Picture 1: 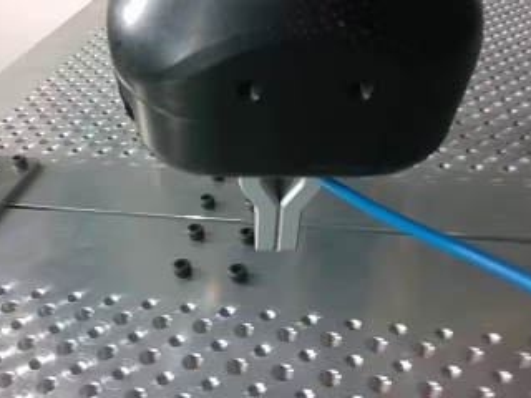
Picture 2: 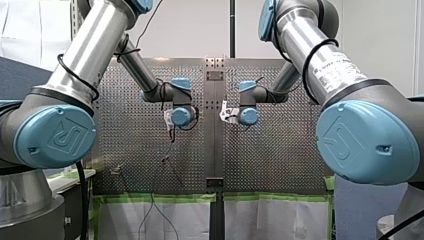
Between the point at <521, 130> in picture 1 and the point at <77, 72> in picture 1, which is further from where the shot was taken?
The point at <77, 72> in picture 1
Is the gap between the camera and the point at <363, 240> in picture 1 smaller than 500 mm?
Yes
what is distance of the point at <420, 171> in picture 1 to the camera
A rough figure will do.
335 mm
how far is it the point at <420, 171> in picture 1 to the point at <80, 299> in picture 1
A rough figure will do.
223 mm
